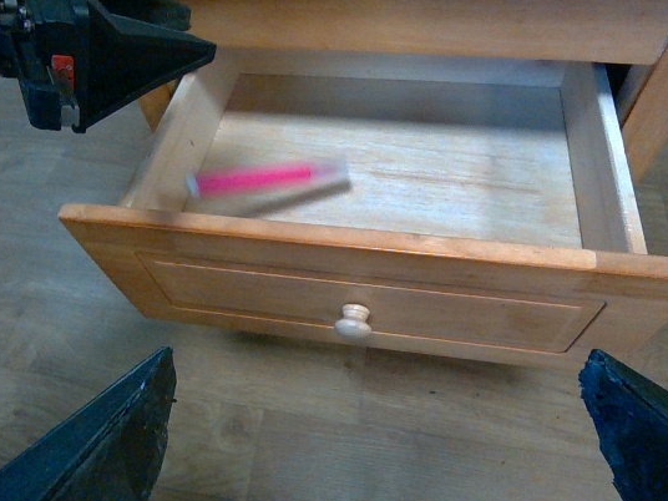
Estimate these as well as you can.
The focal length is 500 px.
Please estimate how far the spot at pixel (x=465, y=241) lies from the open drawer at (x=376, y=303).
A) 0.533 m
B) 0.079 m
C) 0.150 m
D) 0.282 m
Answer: B) 0.079 m
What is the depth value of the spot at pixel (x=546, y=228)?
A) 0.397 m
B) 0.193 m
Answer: A) 0.397 m
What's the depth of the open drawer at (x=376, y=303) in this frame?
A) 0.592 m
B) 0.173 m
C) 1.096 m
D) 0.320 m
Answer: D) 0.320 m
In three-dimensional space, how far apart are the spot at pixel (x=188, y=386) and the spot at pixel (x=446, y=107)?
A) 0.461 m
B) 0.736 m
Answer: A) 0.461 m
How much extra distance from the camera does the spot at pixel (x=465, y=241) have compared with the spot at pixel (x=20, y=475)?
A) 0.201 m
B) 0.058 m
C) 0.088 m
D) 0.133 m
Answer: A) 0.201 m
